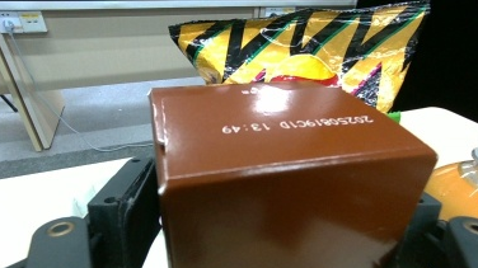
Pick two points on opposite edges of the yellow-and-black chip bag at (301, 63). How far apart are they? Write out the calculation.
Real size ≈ 15.4 cm
Endpoints: (199, 72), (412, 55)
Apparent size = sqrt((412 - 199)^2 + (72 - 55)^2) = 214 px
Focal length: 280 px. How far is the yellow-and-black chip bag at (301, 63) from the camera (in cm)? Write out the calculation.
Depth = focal length * real size / apparent size = 280 * 15.4 / 214 = 20.1 cm
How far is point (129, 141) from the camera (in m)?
1.582
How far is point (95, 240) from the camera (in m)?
0.067
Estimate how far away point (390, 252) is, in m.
0.075
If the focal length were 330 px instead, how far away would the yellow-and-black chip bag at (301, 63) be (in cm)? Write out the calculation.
Depth = focal length * real size / apparent size = 330 * 15.4 / 214 = 23.7 cm
